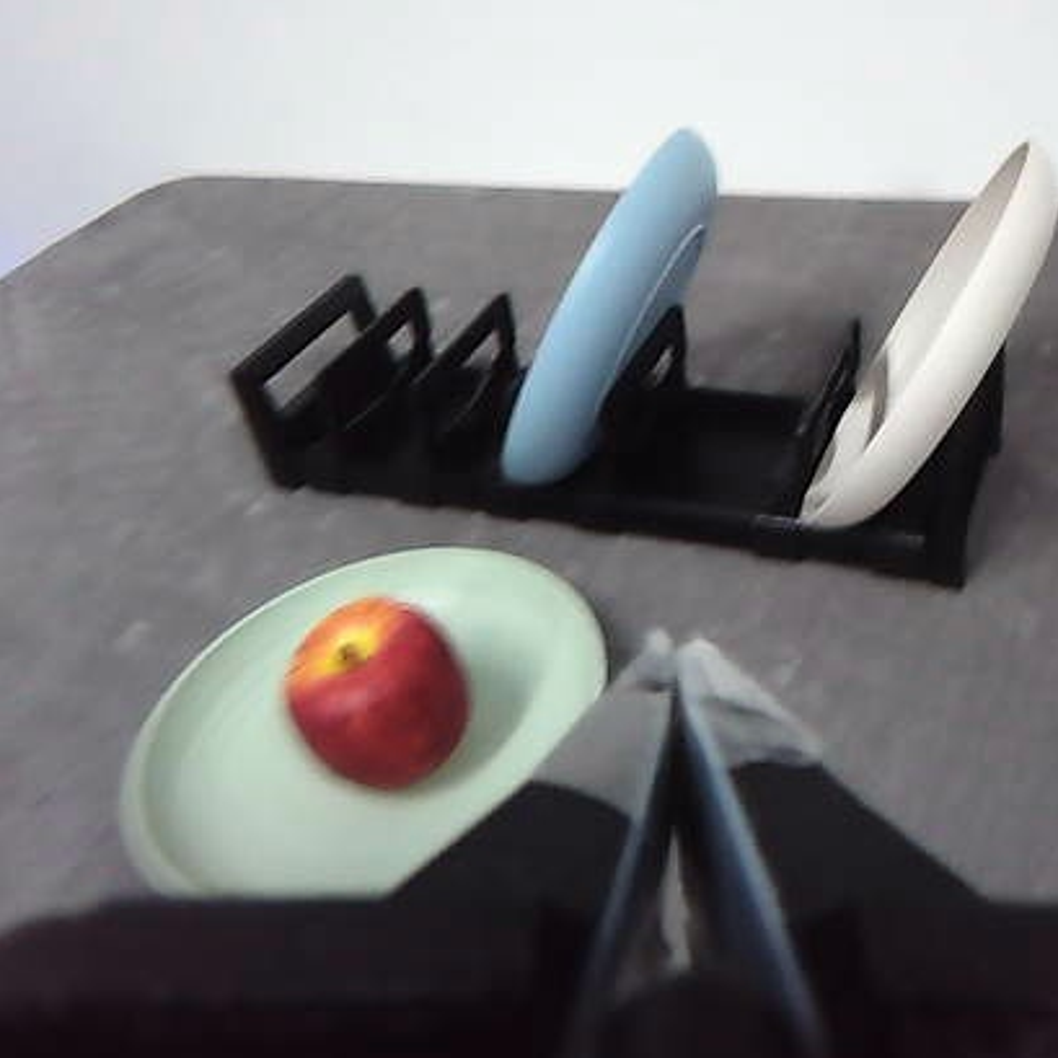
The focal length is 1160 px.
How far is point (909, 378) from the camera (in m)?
0.475
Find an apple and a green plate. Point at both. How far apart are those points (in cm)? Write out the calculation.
Apple: at (373, 686), depth ≈ 45.0 cm
Green plate: at (234, 813), depth ≈ 49.4 cm
Difference across the image ≈ 9.3 cm
Depth difference = 49.4 − 45.0 = 4.4 cm
Distance = √(difference across the image² + depth difference²) = √(9.3² + 4.4²) = 10.3 cm
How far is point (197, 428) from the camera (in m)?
0.748
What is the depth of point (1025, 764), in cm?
46.0
